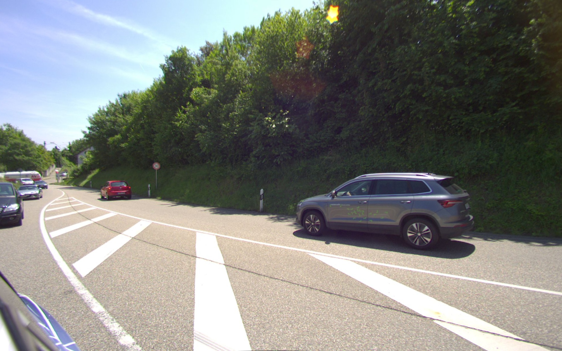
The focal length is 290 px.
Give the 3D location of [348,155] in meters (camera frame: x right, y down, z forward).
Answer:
(3.38, -0.87, 13.81)

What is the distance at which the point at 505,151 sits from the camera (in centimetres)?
950

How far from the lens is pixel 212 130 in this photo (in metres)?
22.2

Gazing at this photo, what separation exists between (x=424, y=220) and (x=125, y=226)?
9586 mm

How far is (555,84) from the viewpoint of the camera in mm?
9141

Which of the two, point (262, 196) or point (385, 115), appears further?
point (262, 196)

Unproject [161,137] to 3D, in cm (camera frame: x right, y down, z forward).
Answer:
(-1051, -328, 2667)

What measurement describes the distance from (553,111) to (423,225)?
25.6 ft

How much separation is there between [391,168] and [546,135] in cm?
472

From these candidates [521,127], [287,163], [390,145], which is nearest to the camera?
[521,127]

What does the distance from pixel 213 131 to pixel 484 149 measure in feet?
56.6

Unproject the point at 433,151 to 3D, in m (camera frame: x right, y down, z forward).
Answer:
(5.95, -0.83, 11.07)

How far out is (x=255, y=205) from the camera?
14754mm

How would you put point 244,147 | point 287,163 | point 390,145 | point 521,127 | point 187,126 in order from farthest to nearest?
point 187,126
point 244,147
point 287,163
point 390,145
point 521,127

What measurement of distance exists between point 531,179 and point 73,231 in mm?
14356

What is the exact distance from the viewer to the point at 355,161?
12.8m

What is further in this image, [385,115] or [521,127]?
[385,115]

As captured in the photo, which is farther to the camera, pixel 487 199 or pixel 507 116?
pixel 507 116

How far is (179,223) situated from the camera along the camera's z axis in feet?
36.2

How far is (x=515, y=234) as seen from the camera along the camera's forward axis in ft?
17.2

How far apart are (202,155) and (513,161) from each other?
19152 mm

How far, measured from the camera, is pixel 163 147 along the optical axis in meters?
27.0

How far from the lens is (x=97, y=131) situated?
5009cm
